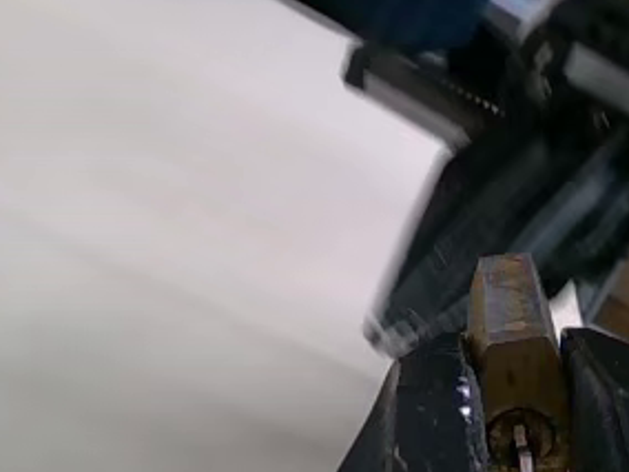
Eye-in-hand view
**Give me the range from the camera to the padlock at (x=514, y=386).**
About 9.3 centimetres.

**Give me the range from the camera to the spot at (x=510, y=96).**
About 18.1 centimetres.

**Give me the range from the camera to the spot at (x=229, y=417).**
About 28.5 centimetres.

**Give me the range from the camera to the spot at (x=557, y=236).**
About 17.0 centimetres.

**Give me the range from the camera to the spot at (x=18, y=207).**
About 33.4 centimetres.

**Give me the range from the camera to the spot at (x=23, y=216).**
About 33.1 centimetres.

